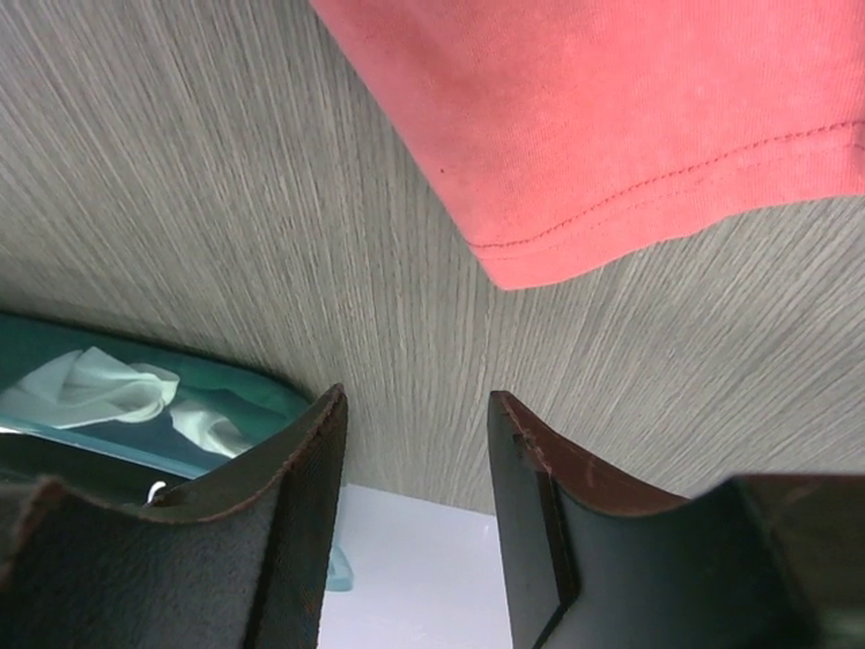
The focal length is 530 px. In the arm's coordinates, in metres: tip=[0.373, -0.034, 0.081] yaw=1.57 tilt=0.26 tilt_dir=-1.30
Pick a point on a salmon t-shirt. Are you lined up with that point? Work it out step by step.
Salmon t-shirt: pixel (589, 131)
Where the gripper would land: (464, 251)
Offset right in the image ≈ 0.031 m
Offset up in the image ≈ 0.046 m
Image right, in the arm's axes = (cos(yaw), sin(yaw)) = (cos(1.57), sin(1.57)) = (0.001, 1.000)
Image up, in the arm's axes = (-sin(yaw), cos(yaw)) = (-1.000, 0.001)
Move = offset right * image right + offset up * image up = 0.031 * (0.001, 1.000) + 0.046 * (-1.000, 0.001) = (-0.046, 0.031) m
Goal = tip + move = (0.373, -0.034) + (-0.046, 0.031) = (0.327, -0.003) m
Length of the move = sqrt((-0.046)^2 + 0.031^2) = 0.055 m
Lined up (within 0.02 m)? 0.055 >= 0.02, so no
